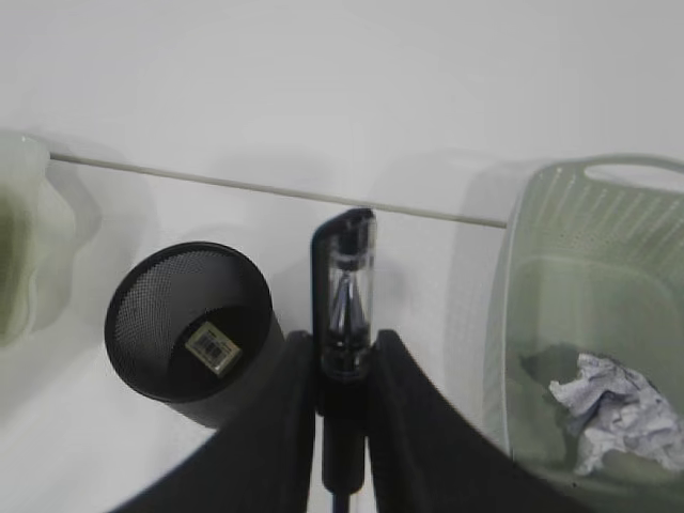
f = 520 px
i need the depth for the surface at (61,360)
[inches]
Around 14.1 in
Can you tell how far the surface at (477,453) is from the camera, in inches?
Around 2.8 in
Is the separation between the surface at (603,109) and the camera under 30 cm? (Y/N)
N
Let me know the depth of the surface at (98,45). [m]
Around 0.493 m
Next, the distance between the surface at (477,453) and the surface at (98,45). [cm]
Around 53.0 cm
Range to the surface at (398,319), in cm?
Around 36.3 cm
